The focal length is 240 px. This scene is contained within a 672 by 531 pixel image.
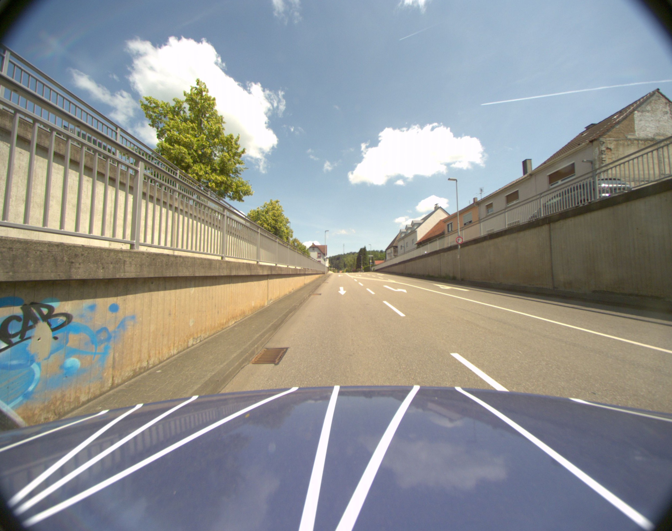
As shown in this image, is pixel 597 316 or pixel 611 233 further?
pixel 611 233

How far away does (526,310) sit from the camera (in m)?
8.33

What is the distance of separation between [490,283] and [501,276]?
1.22m

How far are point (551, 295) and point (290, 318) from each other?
11863mm

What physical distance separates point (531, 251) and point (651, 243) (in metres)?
4.67

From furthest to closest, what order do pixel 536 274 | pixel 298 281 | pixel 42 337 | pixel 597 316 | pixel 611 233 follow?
pixel 298 281, pixel 536 274, pixel 611 233, pixel 597 316, pixel 42 337

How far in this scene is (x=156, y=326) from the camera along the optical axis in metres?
3.44

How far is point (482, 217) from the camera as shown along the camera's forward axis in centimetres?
2828

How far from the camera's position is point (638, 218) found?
7.79 meters

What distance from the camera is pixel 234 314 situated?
5983mm

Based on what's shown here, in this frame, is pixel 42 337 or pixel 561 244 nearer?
pixel 42 337

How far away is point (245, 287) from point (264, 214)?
22633 mm

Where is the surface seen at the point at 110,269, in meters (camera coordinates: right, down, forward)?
(-2.53, 0.01, 2.64)

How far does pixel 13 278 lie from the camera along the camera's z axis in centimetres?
185

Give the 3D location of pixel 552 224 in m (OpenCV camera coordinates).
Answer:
(9.88, -1.99, 10.81)

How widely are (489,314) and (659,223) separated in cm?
570

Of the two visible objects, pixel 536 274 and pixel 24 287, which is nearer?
pixel 24 287

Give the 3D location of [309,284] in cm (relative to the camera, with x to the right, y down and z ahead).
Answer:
(-242, 142, 2087)

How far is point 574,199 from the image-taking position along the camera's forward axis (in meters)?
9.96

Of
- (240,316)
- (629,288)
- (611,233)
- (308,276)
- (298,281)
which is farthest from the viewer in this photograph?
(308,276)

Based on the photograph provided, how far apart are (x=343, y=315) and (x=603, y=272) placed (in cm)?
989

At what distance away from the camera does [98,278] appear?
251cm

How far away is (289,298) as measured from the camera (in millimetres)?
11764
